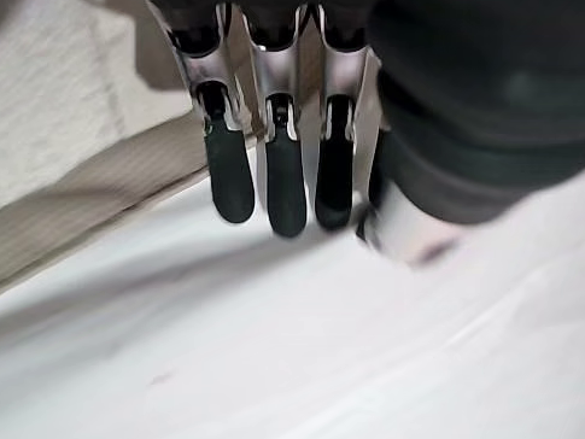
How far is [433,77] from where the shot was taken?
0.210 ft

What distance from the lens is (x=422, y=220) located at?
12.0cm

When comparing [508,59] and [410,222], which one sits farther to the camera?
[410,222]

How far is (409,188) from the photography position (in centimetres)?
9.7

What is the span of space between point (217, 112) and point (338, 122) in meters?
0.049

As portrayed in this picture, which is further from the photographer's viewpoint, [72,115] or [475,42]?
[72,115]

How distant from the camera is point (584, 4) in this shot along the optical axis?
1.90 inches

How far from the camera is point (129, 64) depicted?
0.176 metres

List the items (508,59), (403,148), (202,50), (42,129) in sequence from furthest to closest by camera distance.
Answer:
(42,129) > (202,50) > (403,148) > (508,59)

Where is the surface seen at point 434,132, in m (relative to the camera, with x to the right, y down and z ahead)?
(0.028, -0.017, 0.075)

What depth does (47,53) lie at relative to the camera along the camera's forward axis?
0.535 feet

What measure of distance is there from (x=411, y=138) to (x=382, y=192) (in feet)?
0.183

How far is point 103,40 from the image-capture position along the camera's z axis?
169mm

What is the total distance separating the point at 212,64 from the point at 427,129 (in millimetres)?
85

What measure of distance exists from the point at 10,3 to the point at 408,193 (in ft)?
0.573

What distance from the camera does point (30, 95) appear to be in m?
0.168

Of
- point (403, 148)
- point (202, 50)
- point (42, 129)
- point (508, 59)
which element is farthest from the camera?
point (42, 129)

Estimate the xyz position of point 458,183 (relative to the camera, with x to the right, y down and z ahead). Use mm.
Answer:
(37, -8, 83)

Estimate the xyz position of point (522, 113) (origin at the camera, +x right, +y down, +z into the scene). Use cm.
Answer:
(3.7, -1.7, 6.2)

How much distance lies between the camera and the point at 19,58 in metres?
0.160
